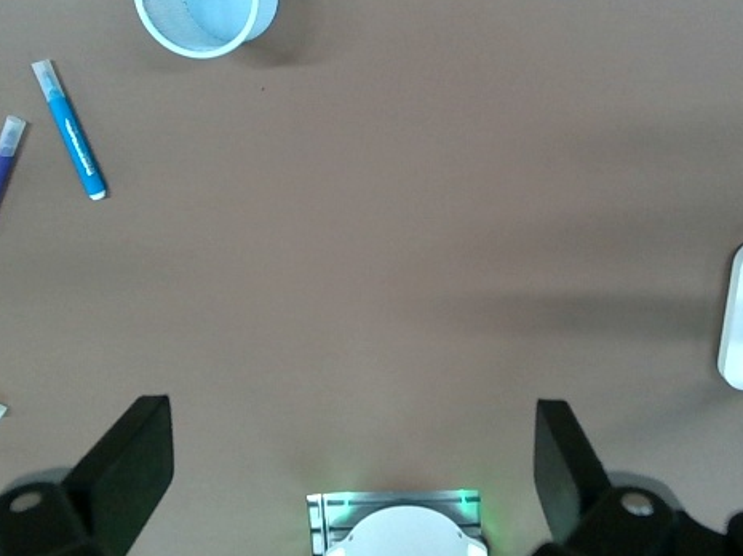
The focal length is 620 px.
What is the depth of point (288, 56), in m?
0.550
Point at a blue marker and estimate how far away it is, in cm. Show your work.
Position in the image: (63, 114)
Edges: (40, 62), (100, 199)
Apparent span = √((100 - 40)² + (199 - 62)²) = 150 px
Actual span ≈ 13.3 cm
Distance = focal length · actual span / apparent span = 620 · 13.3 / 150 = 55.0 cm
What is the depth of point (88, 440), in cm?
67.6
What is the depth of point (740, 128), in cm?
57.1
